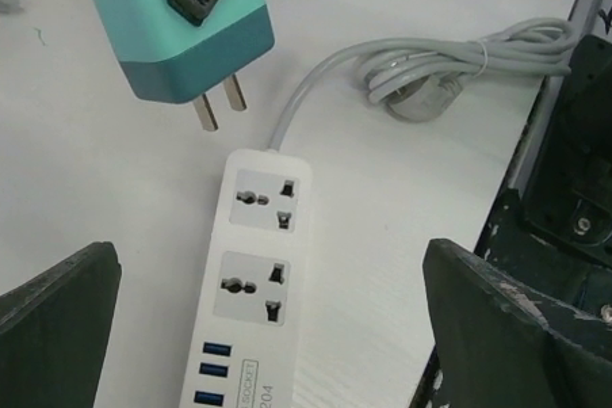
Input: If a hand at the photo's centre retreats from the plug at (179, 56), does it go right or left?
Output: right
Input: Suppose a sheet of paper hides the photo's right half. Would most of the plug be hidden?
Output: no
